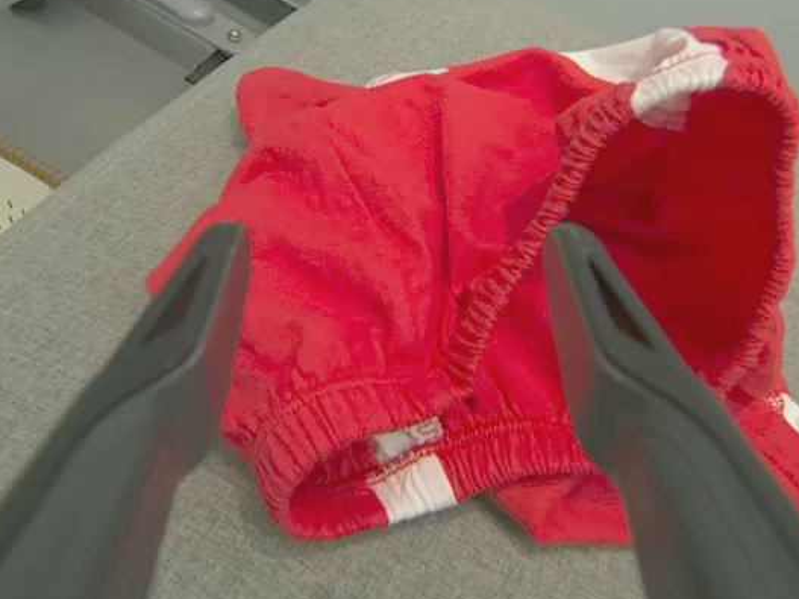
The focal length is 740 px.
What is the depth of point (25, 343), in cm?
22.8
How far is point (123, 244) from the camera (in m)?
0.263
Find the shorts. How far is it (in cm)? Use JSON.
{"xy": [511, 279], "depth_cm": 19.6}
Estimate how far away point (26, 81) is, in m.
0.790
